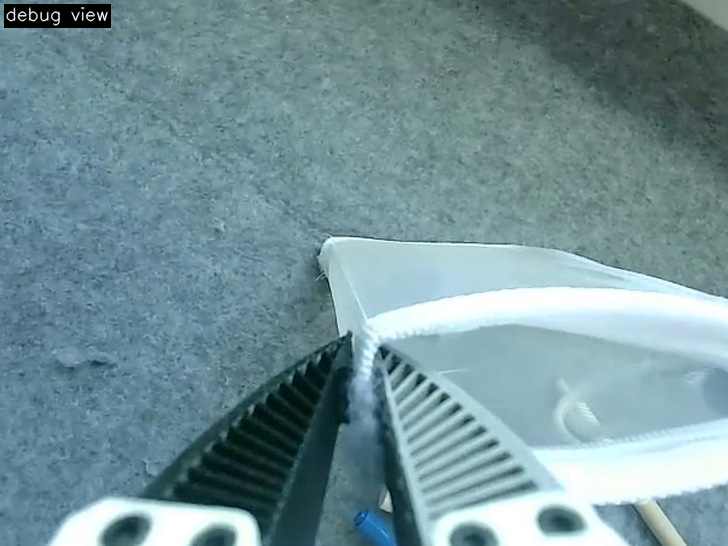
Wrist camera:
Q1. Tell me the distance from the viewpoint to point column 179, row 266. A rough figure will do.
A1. 12 inches

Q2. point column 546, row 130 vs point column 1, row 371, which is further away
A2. Point column 546, row 130

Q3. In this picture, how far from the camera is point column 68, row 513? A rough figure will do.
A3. 11 inches

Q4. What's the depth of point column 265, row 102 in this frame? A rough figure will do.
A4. 13 inches

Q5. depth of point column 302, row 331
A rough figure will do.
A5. 12 inches

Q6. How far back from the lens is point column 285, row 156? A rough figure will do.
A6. 13 inches

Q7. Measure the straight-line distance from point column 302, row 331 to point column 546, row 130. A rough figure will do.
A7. 8 inches

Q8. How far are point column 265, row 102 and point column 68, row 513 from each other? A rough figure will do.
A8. 10 inches

